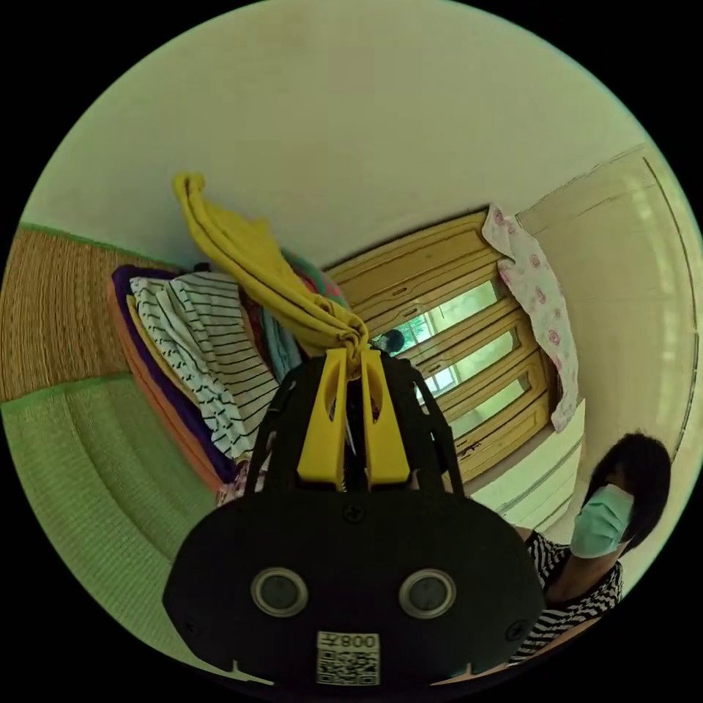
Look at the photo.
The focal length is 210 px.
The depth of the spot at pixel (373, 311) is 1921 mm.
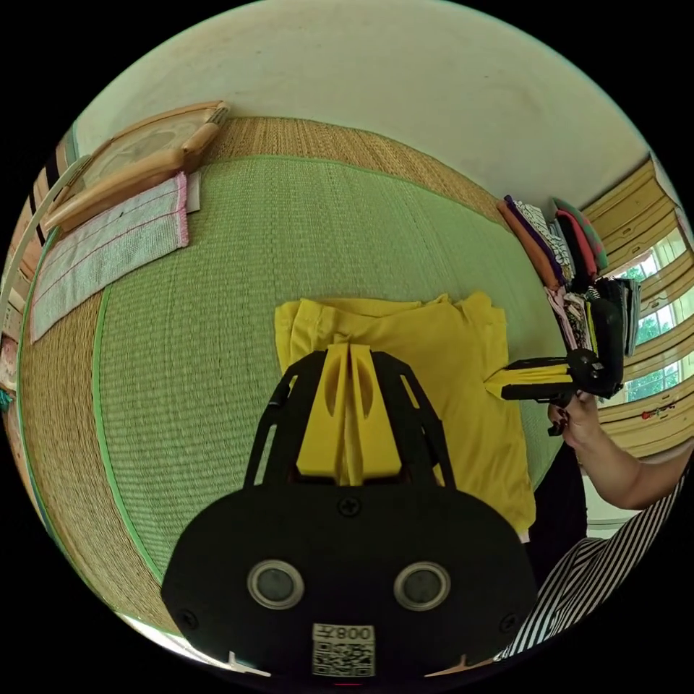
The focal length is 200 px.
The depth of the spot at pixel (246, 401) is 281 mm.
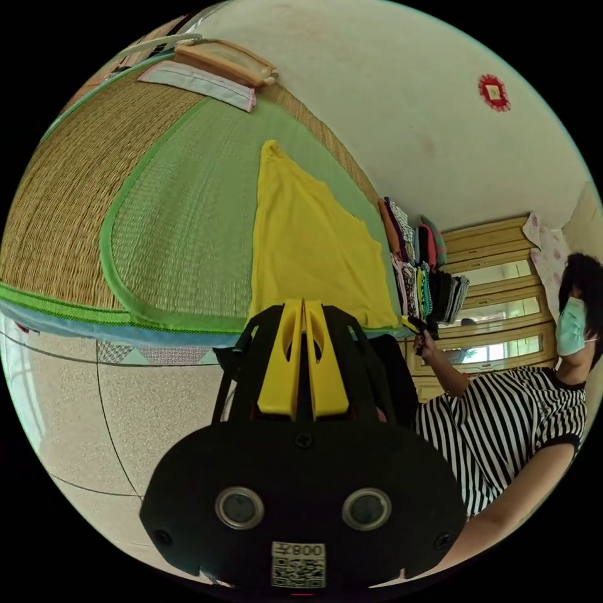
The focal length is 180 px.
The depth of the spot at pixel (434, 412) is 563 mm.
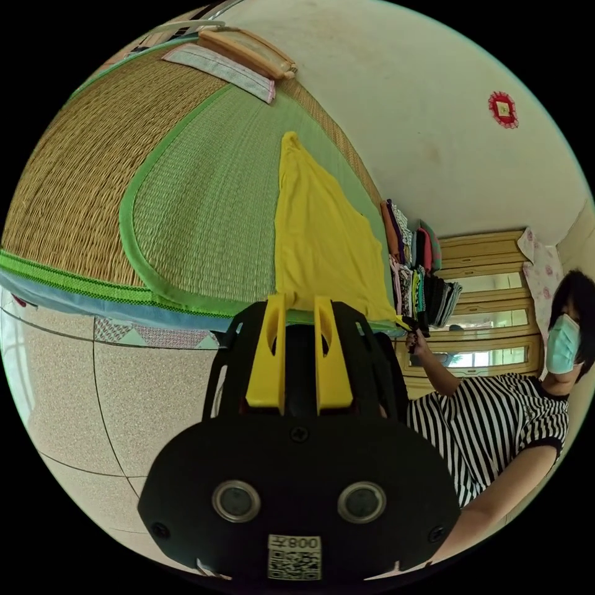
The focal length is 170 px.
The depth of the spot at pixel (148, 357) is 865 mm.
